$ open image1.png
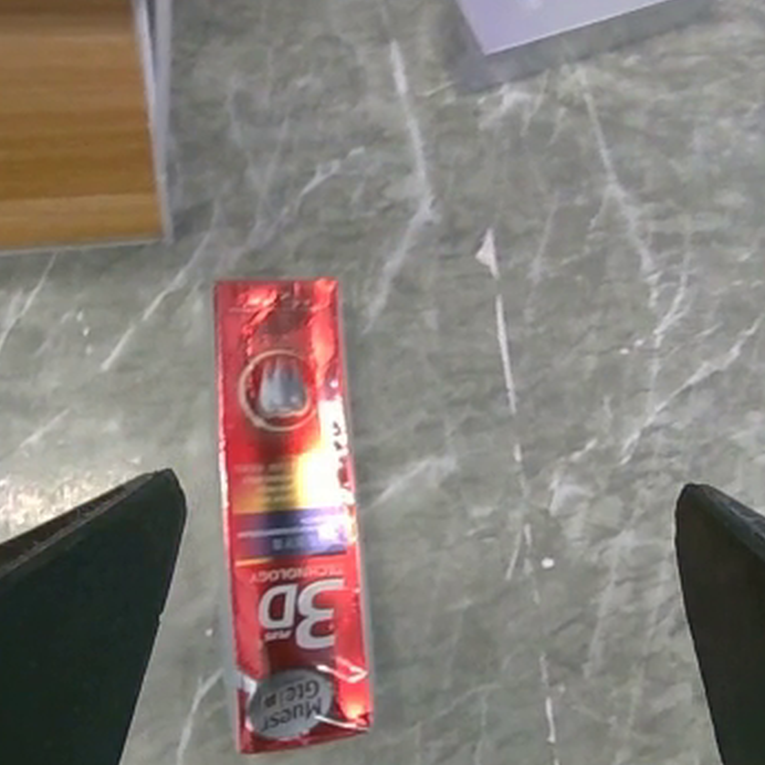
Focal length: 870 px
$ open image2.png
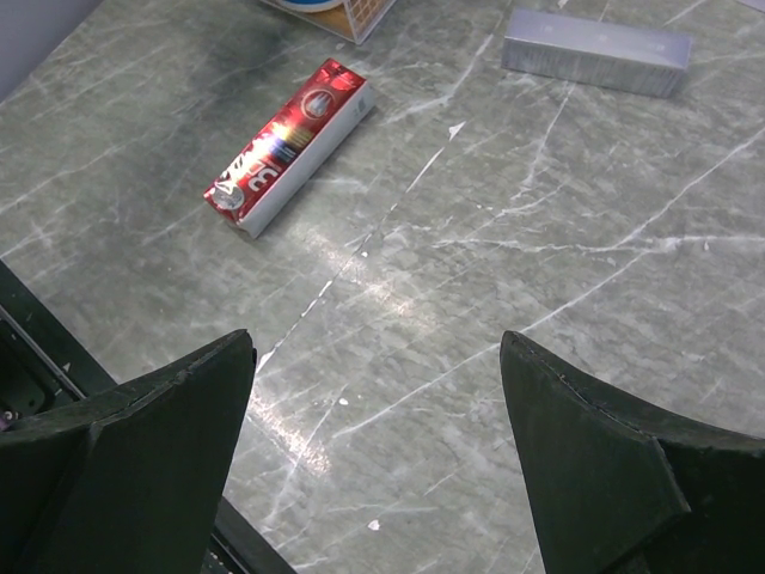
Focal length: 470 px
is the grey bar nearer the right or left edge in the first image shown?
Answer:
Right
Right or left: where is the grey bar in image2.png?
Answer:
Right
